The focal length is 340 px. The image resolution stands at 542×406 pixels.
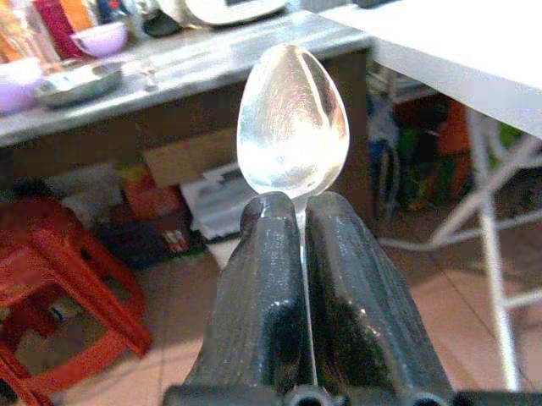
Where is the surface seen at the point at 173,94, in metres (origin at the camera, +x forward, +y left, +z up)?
(0.491, 0.139, 0.147)

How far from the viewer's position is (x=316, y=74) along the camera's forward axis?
0.12 metres

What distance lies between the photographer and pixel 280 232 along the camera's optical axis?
0.07 meters

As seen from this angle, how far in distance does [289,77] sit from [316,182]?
0.128 ft

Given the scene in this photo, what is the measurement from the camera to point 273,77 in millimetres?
123

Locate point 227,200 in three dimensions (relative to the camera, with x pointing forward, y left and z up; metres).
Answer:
(1.021, 0.127, -0.012)

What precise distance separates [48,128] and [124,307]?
57.3 centimetres

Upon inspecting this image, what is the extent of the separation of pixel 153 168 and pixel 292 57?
100.3cm

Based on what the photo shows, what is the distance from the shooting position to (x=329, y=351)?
0.209ft

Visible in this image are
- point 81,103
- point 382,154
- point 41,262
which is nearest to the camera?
point 81,103

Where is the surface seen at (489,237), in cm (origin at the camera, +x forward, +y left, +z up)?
(66.9, -43.1, -8.0)

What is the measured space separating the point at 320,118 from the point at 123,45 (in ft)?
3.26

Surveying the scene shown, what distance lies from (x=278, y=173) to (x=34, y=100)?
0.64 metres

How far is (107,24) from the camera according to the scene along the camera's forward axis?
0.96m

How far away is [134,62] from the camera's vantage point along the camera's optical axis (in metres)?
0.75

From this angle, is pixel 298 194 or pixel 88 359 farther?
pixel 88 359

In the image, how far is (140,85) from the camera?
0.56m

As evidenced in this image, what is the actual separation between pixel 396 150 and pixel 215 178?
1.794 ft

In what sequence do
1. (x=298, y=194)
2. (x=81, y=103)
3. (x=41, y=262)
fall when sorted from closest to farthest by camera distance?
(x=298, y=194) < (x=81, y=103) < (x=41, y=262)

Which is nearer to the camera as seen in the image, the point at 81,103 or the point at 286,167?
the point at 286,167

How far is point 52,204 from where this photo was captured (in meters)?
0.86

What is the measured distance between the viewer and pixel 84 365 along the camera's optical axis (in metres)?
0.87

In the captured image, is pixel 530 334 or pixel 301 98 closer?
pixel 301 98
